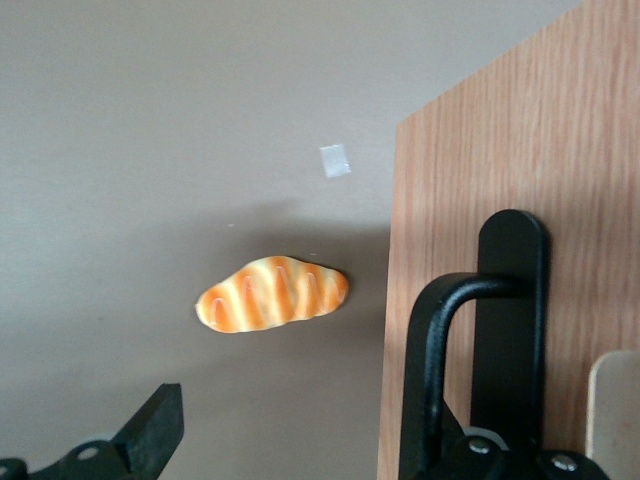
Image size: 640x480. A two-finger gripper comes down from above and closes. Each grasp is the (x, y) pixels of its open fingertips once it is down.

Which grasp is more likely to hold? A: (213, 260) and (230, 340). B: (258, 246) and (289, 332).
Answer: B

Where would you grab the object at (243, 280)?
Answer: [[264, 245], [281, 332]]

